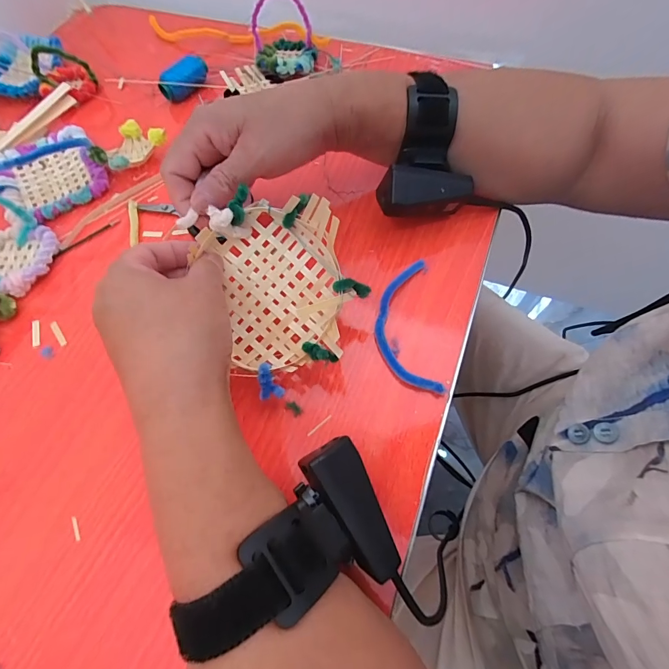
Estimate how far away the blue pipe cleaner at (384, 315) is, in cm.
27.8
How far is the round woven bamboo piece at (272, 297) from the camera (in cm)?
25.1
